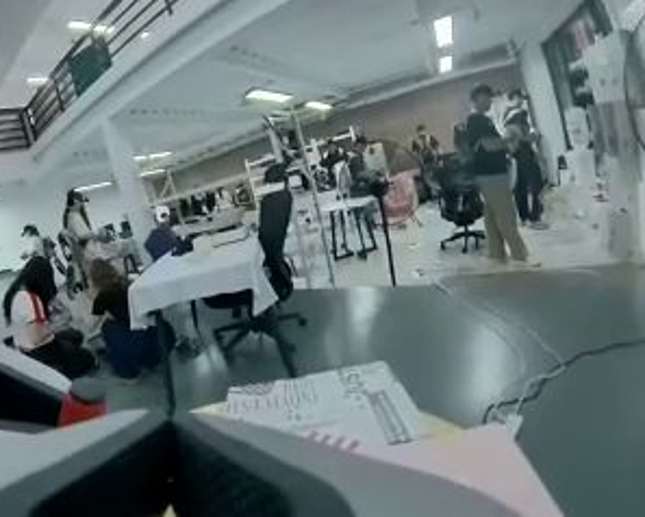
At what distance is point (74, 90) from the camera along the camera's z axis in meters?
3.15

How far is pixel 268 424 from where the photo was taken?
0.42 meters

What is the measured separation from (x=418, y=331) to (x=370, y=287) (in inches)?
33.52

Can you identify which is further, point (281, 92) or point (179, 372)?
point (281, 92)

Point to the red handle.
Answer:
(79, 405)

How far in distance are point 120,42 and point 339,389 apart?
177.55 inches

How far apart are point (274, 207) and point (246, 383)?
1.12 meters

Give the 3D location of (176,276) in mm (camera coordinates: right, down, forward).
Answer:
(-650, 88, 1395)

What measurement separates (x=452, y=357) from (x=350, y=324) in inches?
29.01

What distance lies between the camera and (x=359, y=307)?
2585 millimetres

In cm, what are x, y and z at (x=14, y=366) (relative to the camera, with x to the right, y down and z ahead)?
(-16.6, 6.6, 12.3)

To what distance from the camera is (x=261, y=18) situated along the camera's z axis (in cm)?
232.4

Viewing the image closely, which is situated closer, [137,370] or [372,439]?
[372,439]

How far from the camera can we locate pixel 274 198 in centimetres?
219.9

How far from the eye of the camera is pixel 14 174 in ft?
11.07

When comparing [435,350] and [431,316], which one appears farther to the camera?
[431,316]

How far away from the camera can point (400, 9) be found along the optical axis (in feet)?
11.04

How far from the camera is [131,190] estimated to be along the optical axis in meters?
3.33
